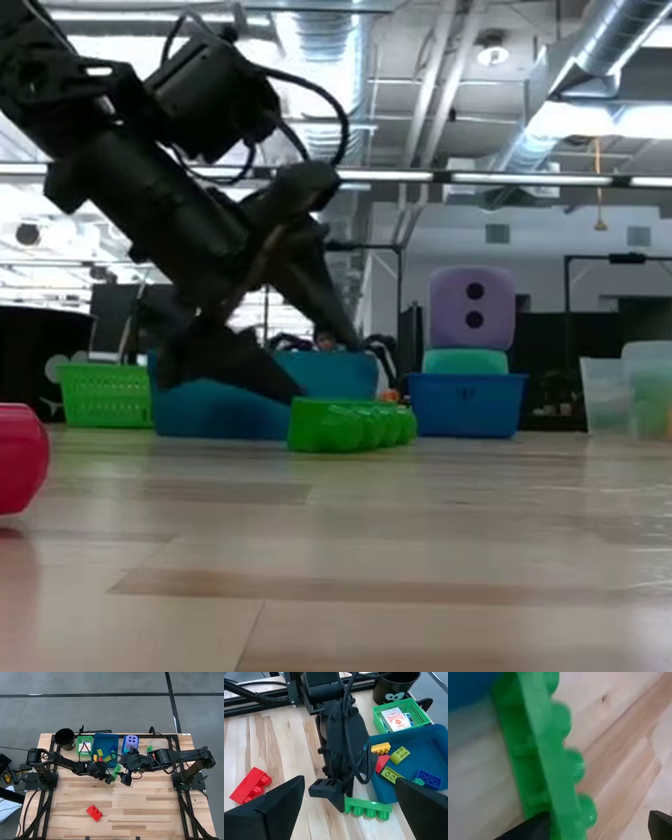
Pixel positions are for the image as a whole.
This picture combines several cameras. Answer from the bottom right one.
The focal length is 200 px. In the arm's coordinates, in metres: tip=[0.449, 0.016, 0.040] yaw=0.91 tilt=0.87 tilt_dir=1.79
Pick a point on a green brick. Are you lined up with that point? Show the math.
Green brick: pixel (547, 766)
Where the gripper would land if lowered straight down: (586, 822)
Offset right in the image ≈ -0.031 m
Offset up in the image ≈ 0.028 m
Image right, in the arm's axes = (cos(yaw), sin(yaw)) = (cos(0.91), sin(0.91)) = (0.614, 0.790)
Image up, in the arm's axes = (-sin(yaw), cos(yaw)) = (-0.790, 0.614)
Move = offset right × image right + offset up × image up = -0.031 × (0.614, 0.790) + 0.028 × (-0.790, 0.614) = (-0.041, -0.007) m
New position = tip + move = (0.449, 0.016) + (-0.041, -0.007) = (0.408, 0.009) m
Length of the move = √((-0.041)² + (-0.007)²) = 0.042 m
Lined up (within 0.02 m)? 0.042 ≥ 0.02, so no
